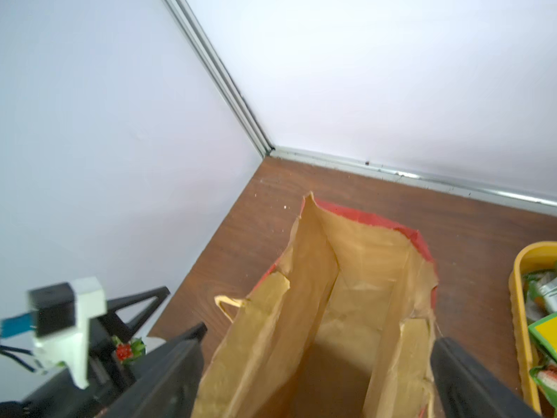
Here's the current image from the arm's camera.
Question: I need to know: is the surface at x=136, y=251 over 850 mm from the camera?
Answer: no

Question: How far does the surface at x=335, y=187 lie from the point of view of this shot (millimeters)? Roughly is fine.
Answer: From where the picture was taken, the surface at x=335, y=187 is about 591 mm away.

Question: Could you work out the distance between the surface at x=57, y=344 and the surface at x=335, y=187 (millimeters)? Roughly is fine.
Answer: The segment joining the surface at x=57, y=344 and the surface at x=335, y=187 has a length of 523 mm.

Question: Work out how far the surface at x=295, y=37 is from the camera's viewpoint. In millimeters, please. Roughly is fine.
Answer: The surface at x=295, y=37 is at a depth of 406 mm.

